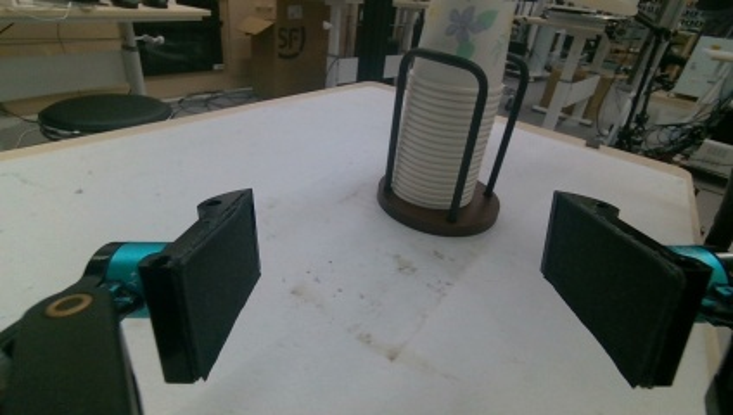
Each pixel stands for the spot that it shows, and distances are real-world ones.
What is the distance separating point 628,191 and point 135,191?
49.4cm

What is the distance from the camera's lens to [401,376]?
0.18m

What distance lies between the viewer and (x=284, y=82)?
2.65 metres

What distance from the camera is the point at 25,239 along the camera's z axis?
0.788 ft

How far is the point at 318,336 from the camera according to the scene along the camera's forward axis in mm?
200

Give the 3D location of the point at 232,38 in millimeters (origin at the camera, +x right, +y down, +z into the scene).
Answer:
(-978, -1230, 2721)

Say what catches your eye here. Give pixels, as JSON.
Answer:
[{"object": "wire holder", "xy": [438, 137]}]

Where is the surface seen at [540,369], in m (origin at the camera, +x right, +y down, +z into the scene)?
(0.092, 0.085, 0.197)

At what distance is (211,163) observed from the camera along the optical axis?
1.182ft

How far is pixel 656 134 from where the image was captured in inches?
96.12

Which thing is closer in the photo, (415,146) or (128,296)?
(128,296)

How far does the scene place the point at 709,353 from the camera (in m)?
0.22

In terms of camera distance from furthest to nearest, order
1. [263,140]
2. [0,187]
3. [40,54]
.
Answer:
[40,54]
[263,140]
[0,187]

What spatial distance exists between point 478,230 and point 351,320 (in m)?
0.14

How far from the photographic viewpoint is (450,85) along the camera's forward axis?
26.0 centimetres

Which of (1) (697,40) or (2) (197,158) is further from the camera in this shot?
(1) (697,40)

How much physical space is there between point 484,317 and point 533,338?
0.03 meters

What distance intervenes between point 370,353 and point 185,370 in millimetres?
140
